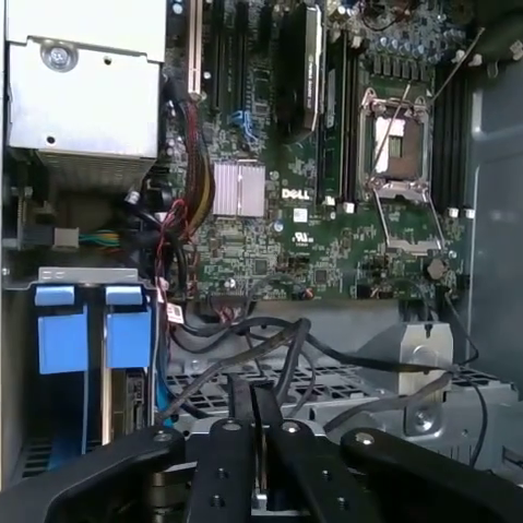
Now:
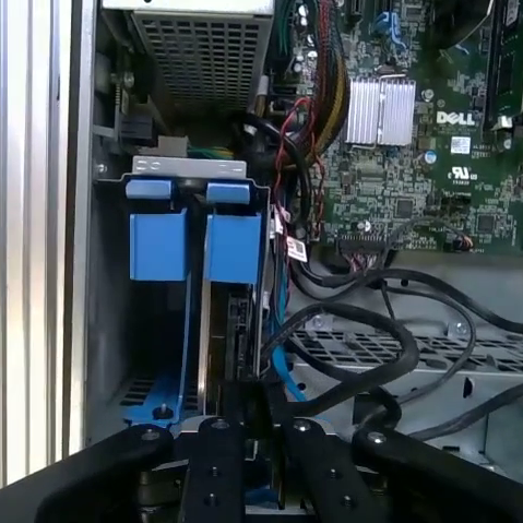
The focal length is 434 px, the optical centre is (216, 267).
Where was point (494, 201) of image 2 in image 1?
[326, 258]
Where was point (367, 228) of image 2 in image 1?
[232, 285]
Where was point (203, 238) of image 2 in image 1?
[102, 329]
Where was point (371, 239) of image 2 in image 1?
[236, 294]
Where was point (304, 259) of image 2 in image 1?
[181, 320]
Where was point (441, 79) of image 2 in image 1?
[284, 162]
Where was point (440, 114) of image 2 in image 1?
[284, 190]
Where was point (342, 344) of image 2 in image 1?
[217, 386]
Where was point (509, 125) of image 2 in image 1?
[332, 203]
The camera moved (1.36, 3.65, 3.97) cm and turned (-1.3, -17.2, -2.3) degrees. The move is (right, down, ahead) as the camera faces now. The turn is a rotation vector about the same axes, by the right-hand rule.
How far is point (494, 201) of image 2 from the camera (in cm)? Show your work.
Same point in image 1: (326, 258)
Lens distortion: small
Corrected for the turn = (326, 258) rotated by (1.3, 17.2, 2.3) degrees = (482, 254)
Shift in y = 254 - 201 = 53 px
Pixels from centre = 254 - 267 = -13 px
Depth = (focal length * move down - pixels from centre * move ahead) / shift = (434 * 3.65 - (-13) * 3.97) / 53 = (1584.1 - (-51.61)) / 53 = 1635.71 / 53 = 30.9 cm
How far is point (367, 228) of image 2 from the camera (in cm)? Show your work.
Same point in image 1: (232, 285)
Lens distortion: small
Corrected for the turn = (232, 285) rotated by (1.3, 17.2, 2.3) degrees = (367, 279)
Shift in y = 279 - 228 = 51 px
Pixels from centre = 279 - 267 = 12 px
Depth = (focal length * move down - pixels from centre * move ahead) / shift = (434 * 3.65 - 12 * 3.97) / 51 = (1584.1 - 47.64) / 51 = 1536.46 / 51 = 30.1 cm
